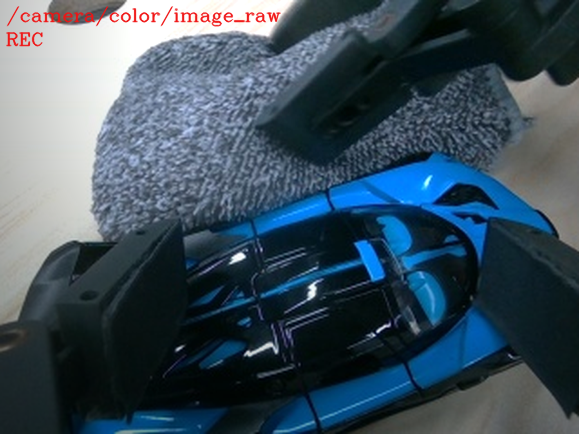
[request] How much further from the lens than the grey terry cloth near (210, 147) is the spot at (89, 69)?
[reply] 8.7cm
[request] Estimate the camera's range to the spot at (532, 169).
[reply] 14.9cm
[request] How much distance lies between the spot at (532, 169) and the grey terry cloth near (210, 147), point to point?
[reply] 12.1cm
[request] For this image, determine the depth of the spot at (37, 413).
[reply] 4.4cm
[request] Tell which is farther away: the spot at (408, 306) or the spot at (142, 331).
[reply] the spot at (408, 306)
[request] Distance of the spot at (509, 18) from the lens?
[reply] 6.8cm
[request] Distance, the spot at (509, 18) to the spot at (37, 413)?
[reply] 9.1cm
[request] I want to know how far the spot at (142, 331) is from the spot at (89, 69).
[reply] 18.4cm
